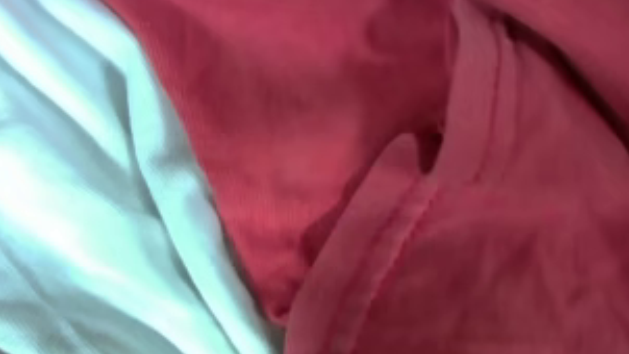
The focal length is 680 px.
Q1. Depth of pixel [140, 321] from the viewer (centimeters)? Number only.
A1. 13.7

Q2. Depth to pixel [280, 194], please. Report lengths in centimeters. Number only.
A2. 13.6

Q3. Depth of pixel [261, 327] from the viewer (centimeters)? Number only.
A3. 13.5

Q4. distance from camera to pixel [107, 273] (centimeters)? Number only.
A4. 13.5

